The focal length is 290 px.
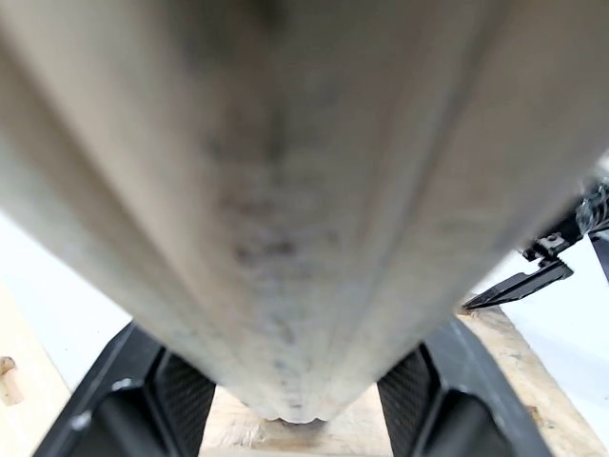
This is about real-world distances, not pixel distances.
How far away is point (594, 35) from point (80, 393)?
3.33 inches

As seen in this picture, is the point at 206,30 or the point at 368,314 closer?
the point at 206,30

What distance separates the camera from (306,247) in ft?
0.121

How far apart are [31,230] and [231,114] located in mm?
31

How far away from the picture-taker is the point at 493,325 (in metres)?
0.261

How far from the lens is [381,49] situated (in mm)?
24

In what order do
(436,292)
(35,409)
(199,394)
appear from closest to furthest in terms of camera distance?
1. (436,292)
2. (199,394)
3. (35,409)

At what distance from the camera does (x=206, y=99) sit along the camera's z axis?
0.026 meters

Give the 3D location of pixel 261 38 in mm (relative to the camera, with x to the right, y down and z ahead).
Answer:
(-4, -17, 23)

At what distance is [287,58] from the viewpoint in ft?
0.080

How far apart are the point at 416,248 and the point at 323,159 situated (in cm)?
1.8

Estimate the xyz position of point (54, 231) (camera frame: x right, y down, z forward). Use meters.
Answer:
(-0.031, -0.001, 0.036)

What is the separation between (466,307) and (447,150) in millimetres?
285

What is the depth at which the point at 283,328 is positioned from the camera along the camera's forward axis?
4.9cm

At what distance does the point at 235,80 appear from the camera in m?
0.025

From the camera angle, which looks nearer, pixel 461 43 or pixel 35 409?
pixel 461 43

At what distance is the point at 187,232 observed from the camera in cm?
3.6

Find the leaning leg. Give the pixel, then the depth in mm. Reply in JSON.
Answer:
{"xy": [285, 189], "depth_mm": 31}
